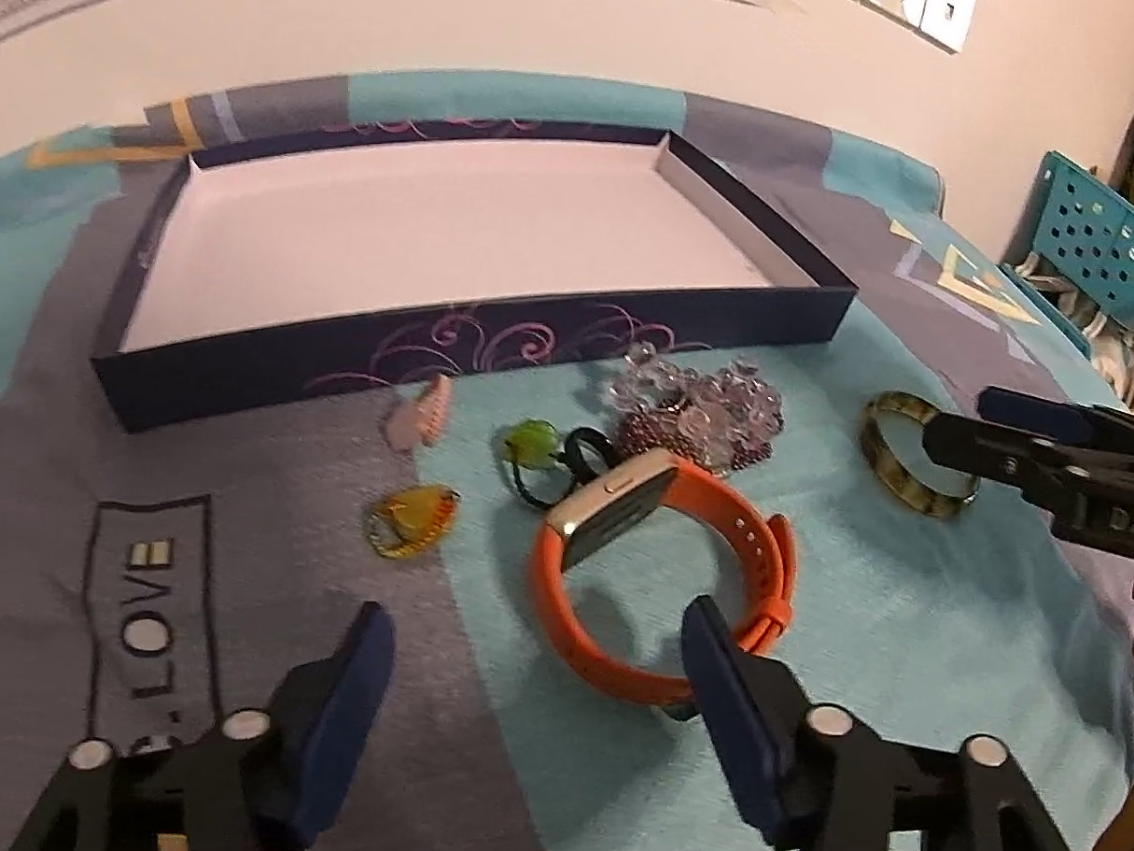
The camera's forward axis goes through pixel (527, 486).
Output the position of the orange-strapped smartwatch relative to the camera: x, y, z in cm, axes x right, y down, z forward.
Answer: (3.2, 2.2, 15.8)
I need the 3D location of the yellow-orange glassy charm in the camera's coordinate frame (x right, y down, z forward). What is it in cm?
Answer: (-3.1, 1.4, 14.3)
